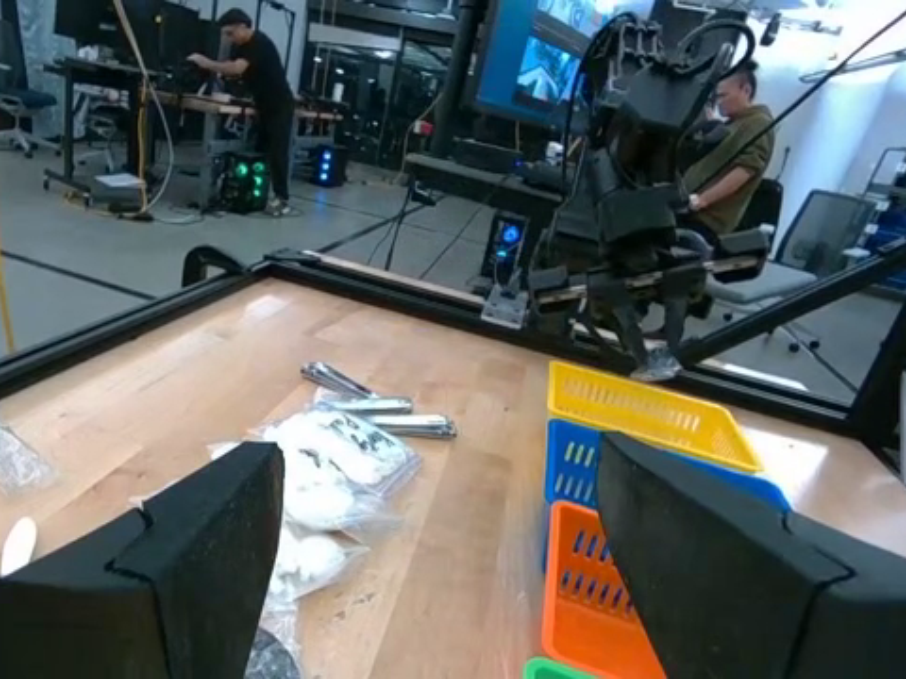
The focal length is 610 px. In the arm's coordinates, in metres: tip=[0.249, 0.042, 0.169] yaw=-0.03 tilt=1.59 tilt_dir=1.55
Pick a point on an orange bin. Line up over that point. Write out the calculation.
Orange bin: at (595, 640)
Where the gripper would land: below the image
Offset right in the image ≈ 0.141 m
Offset up in the image ≈ 0.161 m
Image right, in the arm's axes = (cos(yaw), sin(yaw)) = (cos(-0.03), sin(-0.03)) = (1.000, -0.030)
Image up, in the arm's axes = (-sin(yaw), cos(yaw)) = (0.030, 1.000)
Move = offset right × image right + offset up × image up = 0.141 × (1.000, -0.030) + 0.161 × (0.030, 1.000) = (0.146, 0.157) m
Target = tip + move = (0.249, 0.042) + (0.146, 0.157) = (0.395, 0.199) m
Distance to move = √(0.146² + 0.157²) = 0.214 m
Lined up already (within 0.02 m)? 0.214 ≥ 0.02, so no
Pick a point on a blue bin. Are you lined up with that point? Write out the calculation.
Blue bin: at (570, 474)
Where the gripper would land: below the image
Offset right in the image ≈ 0.152 m
Offset up in the image ≈ 0.281 m
Image right, in the arm's axes = (cos(yaw), sin(yaw)) = (cos(-0.03), sin(-0.03)) = (1.000, -0.030)
Image up, in the arm's axes = (-sin(yaw), cos(yaw)) = (0.030, 1.000)
Move = offset right × image right + offset up × image up = 0.152 × (1.000, -0.030) + 0.281 × (0.030, 1.000) = (0.160, 0.276) m
Target = tip + move = (0.249, 0.042) + (0.160, 0.276) = (0.409, 0.318) m
Distance to move = √(0.160² + 0.276²) = 0.319 m
Lined up (within 0.02 m)? 0.319 ≥ 0.02, so no
